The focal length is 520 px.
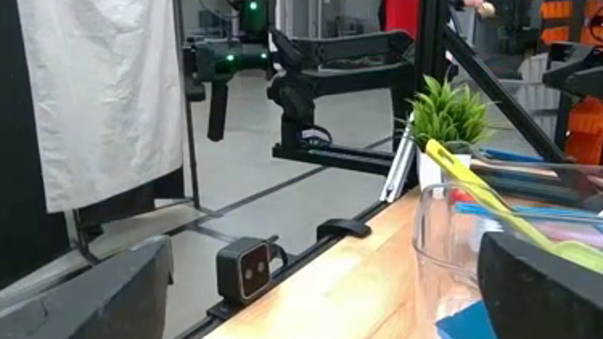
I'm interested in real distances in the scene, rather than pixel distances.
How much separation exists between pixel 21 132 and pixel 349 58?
1780 millimetres

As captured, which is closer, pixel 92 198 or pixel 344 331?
pixel 344 331

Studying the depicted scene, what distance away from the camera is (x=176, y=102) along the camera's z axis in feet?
9.23

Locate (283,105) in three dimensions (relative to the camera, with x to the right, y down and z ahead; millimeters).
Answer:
(-32, -112, 897)

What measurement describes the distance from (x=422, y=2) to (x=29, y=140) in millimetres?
1944

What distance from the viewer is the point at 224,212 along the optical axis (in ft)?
9.62

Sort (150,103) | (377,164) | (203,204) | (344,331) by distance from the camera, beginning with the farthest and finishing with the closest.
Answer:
(203,204) > (150,103) > (377,164) > (344,331)

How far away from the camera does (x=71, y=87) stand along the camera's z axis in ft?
7.47

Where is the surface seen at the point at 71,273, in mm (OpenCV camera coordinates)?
(-1041, 472, 2274)

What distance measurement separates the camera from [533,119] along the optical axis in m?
0.72

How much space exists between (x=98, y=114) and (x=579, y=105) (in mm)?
2199

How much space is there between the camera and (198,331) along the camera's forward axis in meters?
0.42

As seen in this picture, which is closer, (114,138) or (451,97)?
(451,97)

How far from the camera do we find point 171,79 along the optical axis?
2758 millimetres

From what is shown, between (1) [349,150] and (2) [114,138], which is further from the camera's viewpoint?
(2) [114,138]

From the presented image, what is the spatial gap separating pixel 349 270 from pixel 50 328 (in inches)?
18.95

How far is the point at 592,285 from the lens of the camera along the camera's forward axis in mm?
81

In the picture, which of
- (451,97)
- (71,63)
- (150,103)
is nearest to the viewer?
(451,97)

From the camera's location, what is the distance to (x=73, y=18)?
7.451ft

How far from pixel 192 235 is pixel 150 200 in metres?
0.38

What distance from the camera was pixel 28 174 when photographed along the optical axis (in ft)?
7.05

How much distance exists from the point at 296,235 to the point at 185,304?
77.5 cm

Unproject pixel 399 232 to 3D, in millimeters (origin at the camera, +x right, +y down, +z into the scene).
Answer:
(115, 74, 623)
